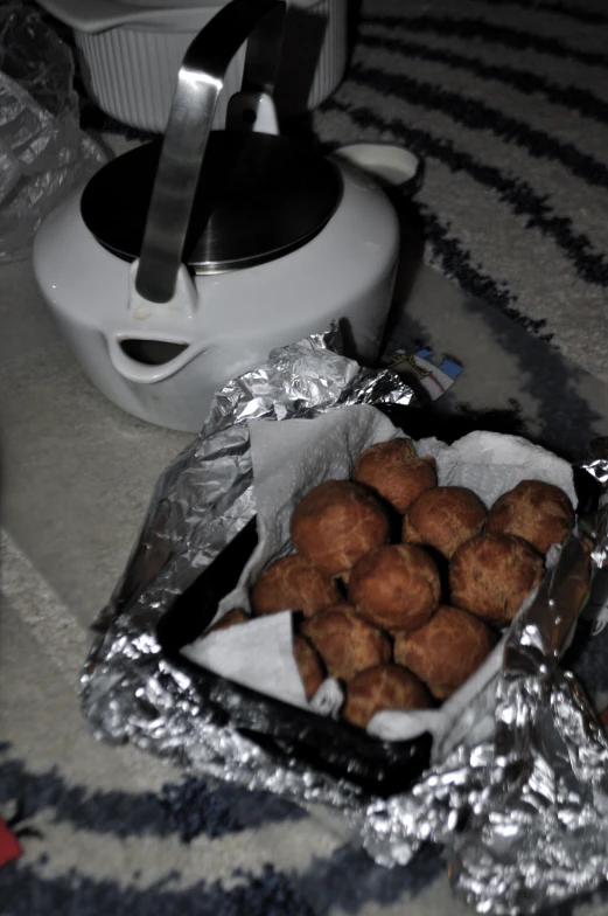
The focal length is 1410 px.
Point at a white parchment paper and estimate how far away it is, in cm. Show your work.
Pixel: (334, 460)
Edge pixels: (260, 688), (428, 439)
Apparent size = sqrt((428 - 260)^2 + (688 - 439)^2) = 300 px
Physical size ≈ 16.3 cm
Distance = focal length * physical size / apparent size = 1410 * 16.3 / 300 = 76.6 cm
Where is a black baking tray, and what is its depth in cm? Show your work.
Pixel: (273, 712)
Edge pixels: (277, 761), (389, 407)
Apparent size = sqrt((389 - 277)^2 + (761 - 407)^2) = 371 px
Physical size ≈ 17.1 cm
Distance = focal length * physical size / apparent size = 1410 * 17.1 / 371 = 65.0 cm
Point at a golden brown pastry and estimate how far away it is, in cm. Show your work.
Pixel: (445, 650)
Edge pixels: (399, 664), (490, 630)
Apparent size = sqrt((490 - 399)^2 + (664 - 630)^2) = 97 px
Physical size ≈ 4.8 cm
Distance = focal length * physical size / apparent size = 1410 * 4.8 / 97 = 69.8 cm
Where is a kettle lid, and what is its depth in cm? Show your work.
Pixel: (225, 203)
Edge pixels: (81, 210), (340, 192)
Apparent size = sqrt((340 - 81)^2 + (210 - 192)^2) = 260 px
Physical size ≈ 16.0 cm
Distance = focal length * physical size / apparent size = 1410 * 16.0 / 260 = 86.8 cm
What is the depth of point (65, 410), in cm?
97.6
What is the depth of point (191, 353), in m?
0.829
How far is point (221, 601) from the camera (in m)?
0.724
